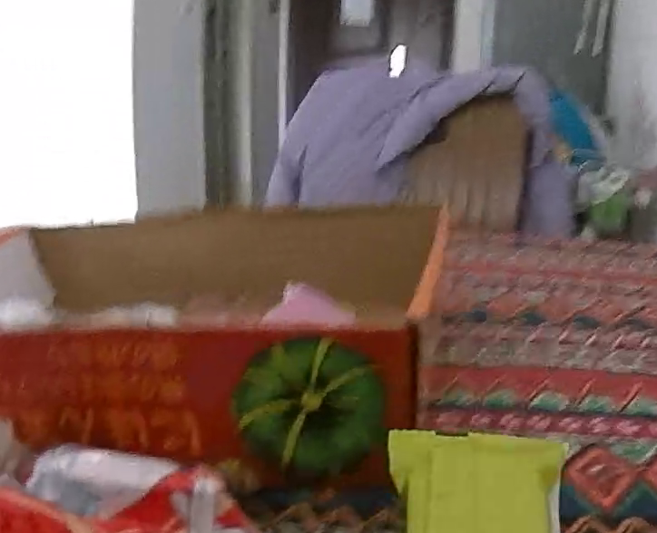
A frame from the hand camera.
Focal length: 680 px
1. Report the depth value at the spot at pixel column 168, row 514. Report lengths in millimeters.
143 mm.
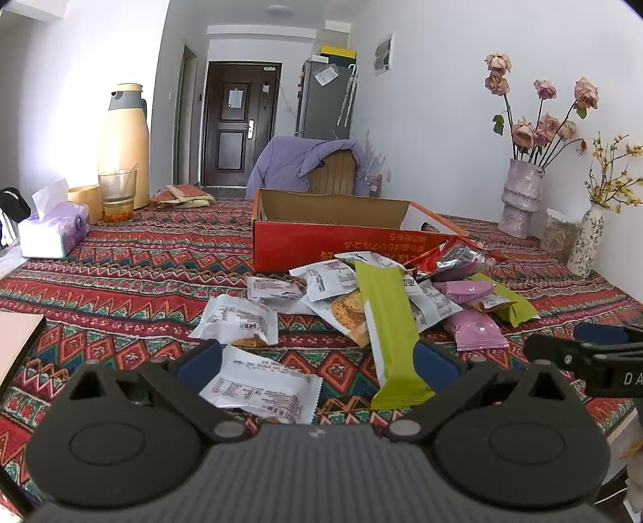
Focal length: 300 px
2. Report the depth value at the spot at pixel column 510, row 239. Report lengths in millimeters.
754 mm.
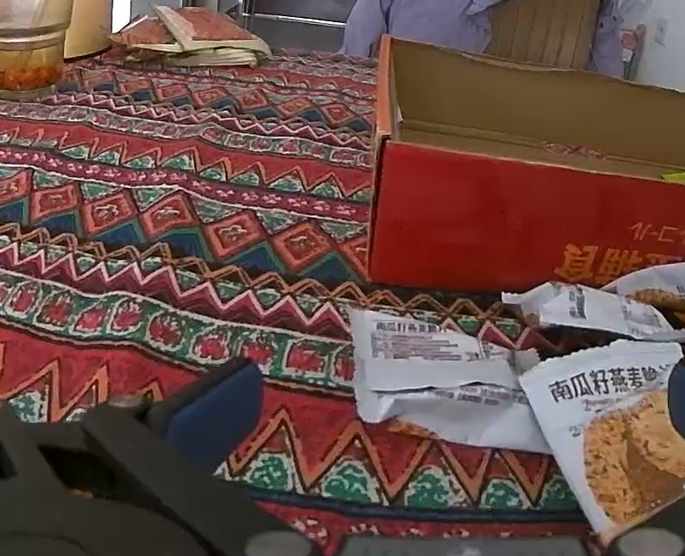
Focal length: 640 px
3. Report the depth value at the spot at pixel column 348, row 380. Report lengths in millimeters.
237 mm.
